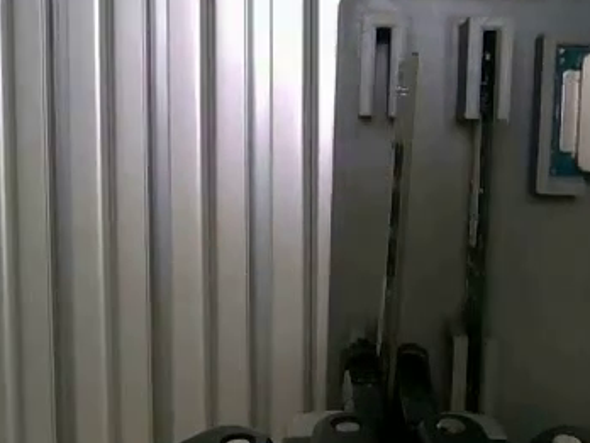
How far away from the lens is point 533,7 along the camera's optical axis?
229mm

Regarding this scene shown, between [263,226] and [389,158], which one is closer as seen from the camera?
[389,158]

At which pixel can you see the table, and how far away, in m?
(44,185), 0.264 m

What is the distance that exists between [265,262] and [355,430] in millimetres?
152

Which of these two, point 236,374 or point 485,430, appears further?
point 236,374

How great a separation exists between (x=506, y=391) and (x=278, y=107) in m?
0.14

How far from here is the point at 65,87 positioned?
10.28 inches

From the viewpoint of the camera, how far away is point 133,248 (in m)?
0.26

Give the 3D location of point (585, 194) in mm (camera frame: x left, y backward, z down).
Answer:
(-104, -234, -10)

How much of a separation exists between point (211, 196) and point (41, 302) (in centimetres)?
8.0

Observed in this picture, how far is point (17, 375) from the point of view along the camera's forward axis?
275mm

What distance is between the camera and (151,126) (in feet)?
0.85

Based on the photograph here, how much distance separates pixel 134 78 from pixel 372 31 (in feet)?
0.32

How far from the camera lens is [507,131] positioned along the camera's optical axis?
0.23 m

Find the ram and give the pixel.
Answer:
(394,201)

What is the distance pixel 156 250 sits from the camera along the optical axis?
265 millimetres

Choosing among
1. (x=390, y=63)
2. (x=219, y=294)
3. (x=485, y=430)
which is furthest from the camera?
(x=219, y=294)

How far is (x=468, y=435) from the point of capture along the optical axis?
0.11m

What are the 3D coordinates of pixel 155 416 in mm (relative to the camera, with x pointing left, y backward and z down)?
(55, -273, 77)
